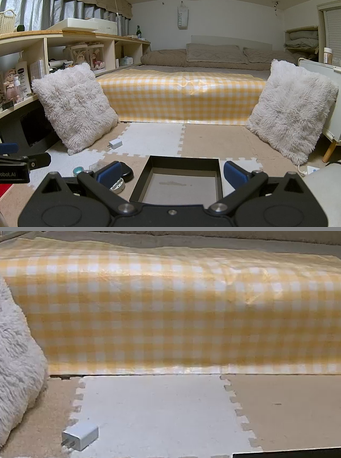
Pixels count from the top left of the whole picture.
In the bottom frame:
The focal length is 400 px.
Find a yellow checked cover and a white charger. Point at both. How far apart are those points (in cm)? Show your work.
Yellow checked cover: at (194, 311), depth: about 74.4 cm
White charger: at (78, 436), depth: about 57.9 cm
Difference across the image: about 29.3 cm
Depth difference = 74.4 - 57.9 = 16.5 cm
Distance = sqrt(difference across the image^2 + depth difference^2) = sqrt(29.3^2 + 16.5^2) = 33.6 cm
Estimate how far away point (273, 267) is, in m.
0.747
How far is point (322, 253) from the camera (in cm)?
158.8
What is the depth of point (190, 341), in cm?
78.9
